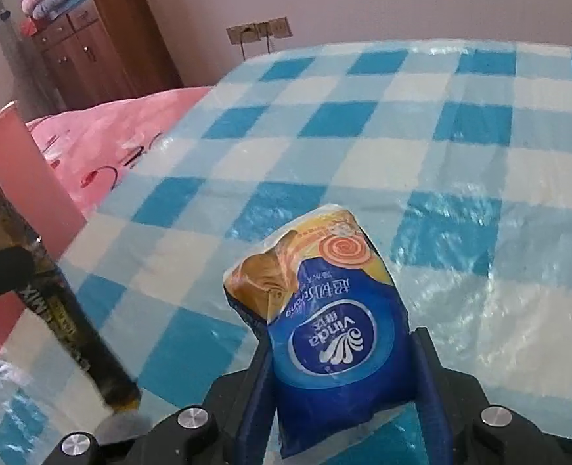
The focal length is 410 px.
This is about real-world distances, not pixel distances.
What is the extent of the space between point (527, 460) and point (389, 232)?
176mm

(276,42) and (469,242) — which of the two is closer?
(469,242)

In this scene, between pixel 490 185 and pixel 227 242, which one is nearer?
pixel 490 185

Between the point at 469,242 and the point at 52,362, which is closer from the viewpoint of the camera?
the point at 469,242

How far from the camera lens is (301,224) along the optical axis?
0.456 ft

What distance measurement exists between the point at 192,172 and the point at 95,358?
20.2 centimetres

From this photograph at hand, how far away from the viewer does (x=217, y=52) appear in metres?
1.878

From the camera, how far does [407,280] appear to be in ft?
0.650

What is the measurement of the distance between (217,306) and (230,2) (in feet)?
5.794

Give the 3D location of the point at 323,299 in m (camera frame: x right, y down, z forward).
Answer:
(0.011, 0.019, 0.115)

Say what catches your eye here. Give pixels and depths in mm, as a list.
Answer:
- wooden cabinet (104, 27): 1685 mm

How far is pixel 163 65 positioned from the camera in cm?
203.8

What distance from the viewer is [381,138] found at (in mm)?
289

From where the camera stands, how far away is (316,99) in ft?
1.203

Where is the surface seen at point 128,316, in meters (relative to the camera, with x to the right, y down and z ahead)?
(-0.107, 0.055, 0.254)

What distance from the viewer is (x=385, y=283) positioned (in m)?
0.119

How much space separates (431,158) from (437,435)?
0.708 feet

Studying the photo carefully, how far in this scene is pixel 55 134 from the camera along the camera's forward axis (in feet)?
3.389
